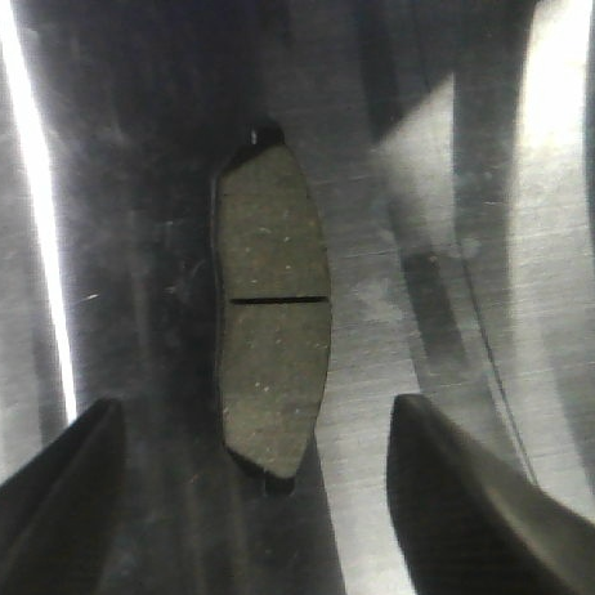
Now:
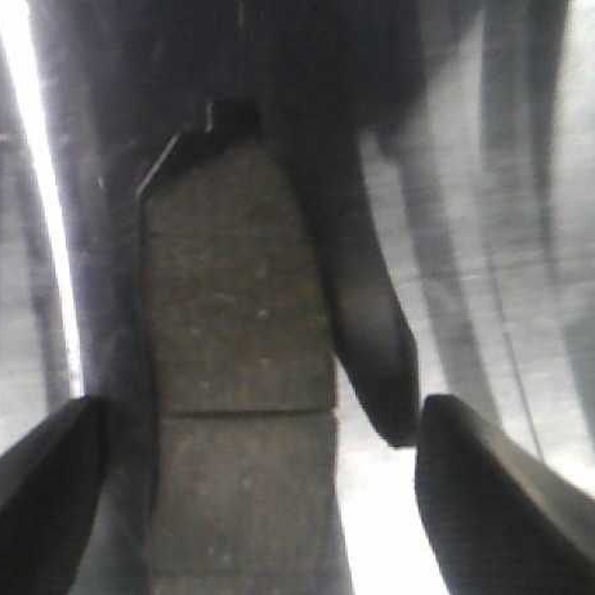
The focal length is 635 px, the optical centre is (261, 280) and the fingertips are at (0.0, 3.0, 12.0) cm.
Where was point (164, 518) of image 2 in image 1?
[228, 365]
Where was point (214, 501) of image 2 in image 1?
[259, 353]
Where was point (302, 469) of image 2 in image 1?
[310, 332]
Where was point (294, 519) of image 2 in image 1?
[307, 363]
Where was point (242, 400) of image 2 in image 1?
[275, 290]
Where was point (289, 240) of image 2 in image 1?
[300, 197]
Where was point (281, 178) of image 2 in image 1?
[295, 163]
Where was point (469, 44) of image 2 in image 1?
[440, 91]
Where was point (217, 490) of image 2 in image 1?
[261, 345]
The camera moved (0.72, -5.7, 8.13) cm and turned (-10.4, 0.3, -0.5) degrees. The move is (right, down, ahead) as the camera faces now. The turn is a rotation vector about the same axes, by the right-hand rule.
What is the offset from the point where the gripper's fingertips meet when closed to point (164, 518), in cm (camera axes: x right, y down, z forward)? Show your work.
Match in image 1: (228, 365)
Lens distortion: small
Without the rotation = (228, 365) rotated by (10.4, -0.3, 0.5) degrees = (225, 249)
Shift in y = 249 - 518 = -269 px
Pixels from centre = 249 - 280 = -31 px
Depth = (focal length * move down - pixels from centre * move ahead) / shift = (635 * (-5.7) - (-31) * 8.13) / (-269) = (-3619.5 - (-252.03)) / (-269) = -3367.47 / (-269) = 12.5 cm
Right of the camera = (x - centre x) * depth / focal length = (164 - 261) * 12.5 / 635 = -1.9 cm
Down from the camera = (y - centre y) * depth / focal length = (518 - 280) * 12.5 / 635 = 4.7 cm
Offset = (right, down, depth) - fingertips = (-1.9, 4.7, 12.5) - (0.0, 3.0, 12.0) = (-1.9, 1.7, 0.5) cm
Between the fingers? maybe
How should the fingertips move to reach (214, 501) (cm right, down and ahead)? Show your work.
Match in image 1: (259, 353)
Lens distortion: small
Without the rotation = (259, 353) rotated by (10.4, -0.3, 0.5) degrees = (256, 237)
Shift in y = 237 - 501 = -264 px
Pixels from centre = 237 - 280 = -43 px
Depth = (focal length * move down - pixels from centre * move ahead) / shift = (635 * (-5.7) - (-43) * 8.13) / (-264) = (-3619.5 - (-349.59)) / (-264) = -3269.91 / (-264) = 12.4 cm
Right of the camera = (x - centre x) * depth / focal length = (214 - 261) * 12.4 / 635 = -0.9 cm
Down from the camera = (y - centre y) * depth / focal length = (501 - 280) * 12.4 / 635 = 4.3 cm
Offset = (right, down, depth) - fingertips = (-0.9, 4.3, 12.4) - (0.0, 3.0, 12.0) = (-0.9, 1.3, 0.4) cm
Between the fingers? maybe
